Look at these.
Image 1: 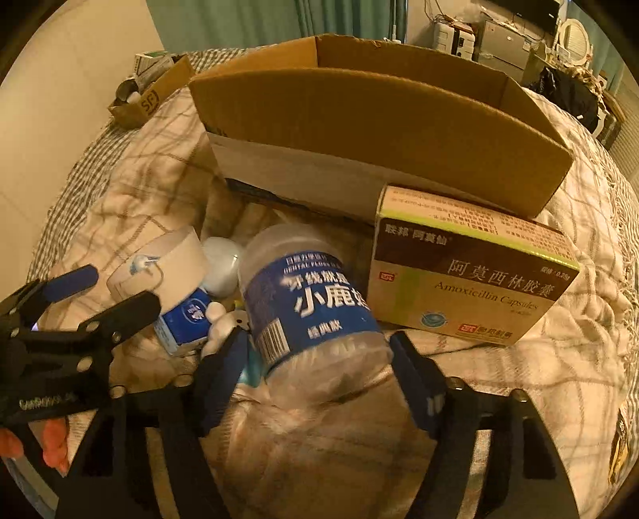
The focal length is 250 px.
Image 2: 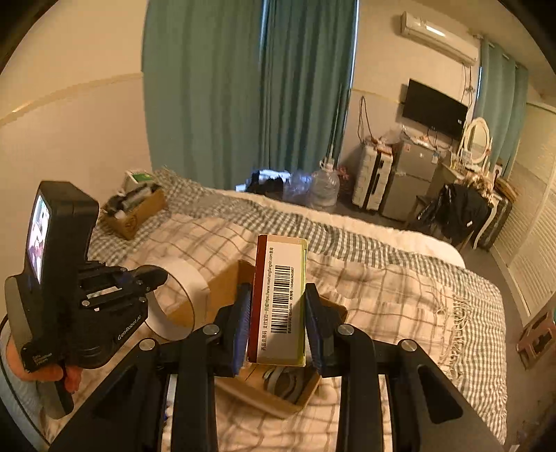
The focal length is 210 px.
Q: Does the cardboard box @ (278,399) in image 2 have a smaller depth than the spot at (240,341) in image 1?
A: No
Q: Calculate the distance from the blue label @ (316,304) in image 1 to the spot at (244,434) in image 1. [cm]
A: 8.0
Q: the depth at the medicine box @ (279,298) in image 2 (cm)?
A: 11.1
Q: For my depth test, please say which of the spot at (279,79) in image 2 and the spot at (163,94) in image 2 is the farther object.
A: spot at (279,79) in image 2
